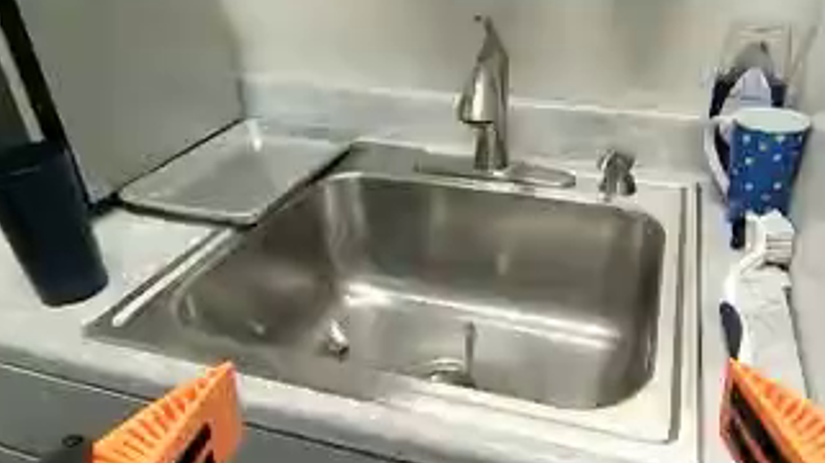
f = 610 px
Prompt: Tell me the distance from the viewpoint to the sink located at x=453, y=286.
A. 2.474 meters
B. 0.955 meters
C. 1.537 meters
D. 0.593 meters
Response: B.

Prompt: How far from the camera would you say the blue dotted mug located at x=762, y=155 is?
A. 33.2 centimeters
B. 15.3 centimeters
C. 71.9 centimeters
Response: C.

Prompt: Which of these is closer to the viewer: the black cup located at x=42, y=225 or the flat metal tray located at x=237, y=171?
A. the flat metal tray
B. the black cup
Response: B.

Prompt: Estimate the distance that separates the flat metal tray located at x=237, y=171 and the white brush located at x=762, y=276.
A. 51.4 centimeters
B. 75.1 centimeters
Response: B.

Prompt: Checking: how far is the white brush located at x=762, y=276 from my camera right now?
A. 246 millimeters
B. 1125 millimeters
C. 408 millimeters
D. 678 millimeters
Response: D.

